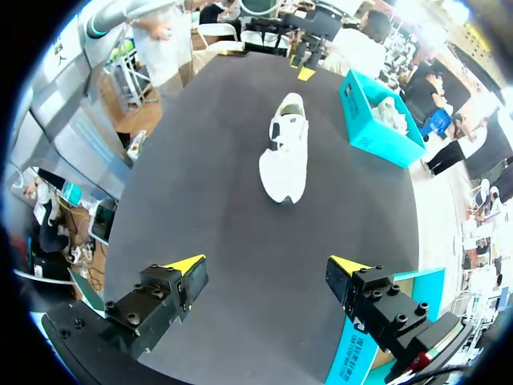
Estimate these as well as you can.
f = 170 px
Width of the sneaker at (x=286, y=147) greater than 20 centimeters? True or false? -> false
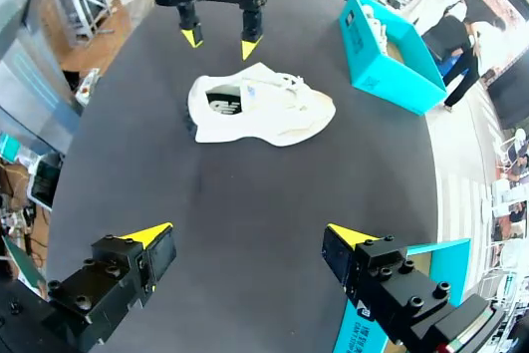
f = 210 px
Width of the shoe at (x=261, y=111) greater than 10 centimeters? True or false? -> true
